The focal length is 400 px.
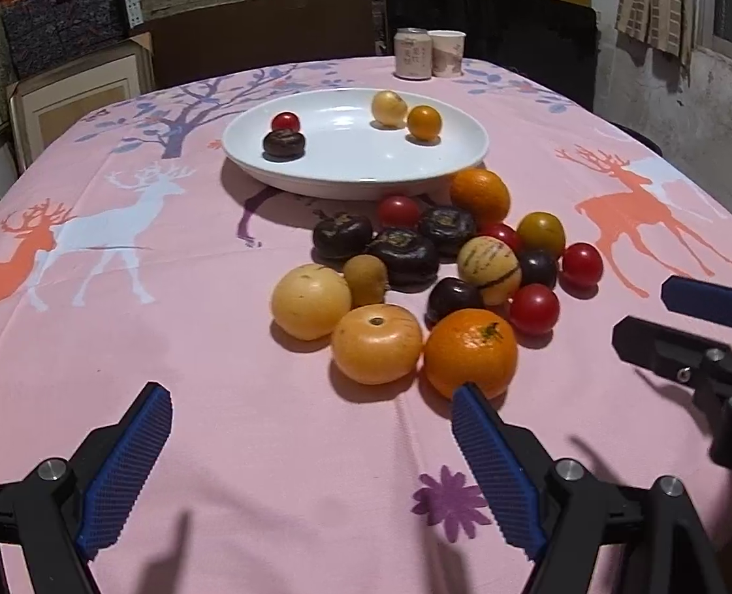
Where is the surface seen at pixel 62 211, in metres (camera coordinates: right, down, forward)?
(-0.298, -0.085, 0.309)

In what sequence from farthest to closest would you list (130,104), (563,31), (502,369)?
1. (563,31)
2. (130,104)
3. (502,369)

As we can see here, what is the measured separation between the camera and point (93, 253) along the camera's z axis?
0.876ft

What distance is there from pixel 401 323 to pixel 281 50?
55.77 inches

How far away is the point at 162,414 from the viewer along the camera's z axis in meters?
0.10

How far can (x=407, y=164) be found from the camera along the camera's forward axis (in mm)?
360

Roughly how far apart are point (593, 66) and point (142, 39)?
1.90 meters

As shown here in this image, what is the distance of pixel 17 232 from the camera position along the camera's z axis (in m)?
0.28

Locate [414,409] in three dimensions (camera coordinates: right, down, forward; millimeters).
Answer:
(24, 54, 187)

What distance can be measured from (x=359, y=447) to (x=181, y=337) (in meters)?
0.12

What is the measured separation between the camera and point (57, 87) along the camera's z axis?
1.01 m

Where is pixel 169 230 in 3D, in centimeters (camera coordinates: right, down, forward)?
(-15.8, -5.4, 29.4)

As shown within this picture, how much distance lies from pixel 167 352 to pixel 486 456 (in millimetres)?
181

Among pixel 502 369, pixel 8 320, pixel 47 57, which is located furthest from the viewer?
pixel 47 57

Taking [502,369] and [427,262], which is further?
[427,262]

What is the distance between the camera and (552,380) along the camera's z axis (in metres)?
0.20

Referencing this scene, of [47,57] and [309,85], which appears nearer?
[309,85]

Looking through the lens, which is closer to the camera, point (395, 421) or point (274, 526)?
point (274, 526)

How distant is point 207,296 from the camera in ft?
0.79

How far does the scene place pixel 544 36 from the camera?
4.211 ft

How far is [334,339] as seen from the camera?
19.0cm

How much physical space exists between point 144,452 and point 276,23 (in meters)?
1.51

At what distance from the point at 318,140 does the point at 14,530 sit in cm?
41.7
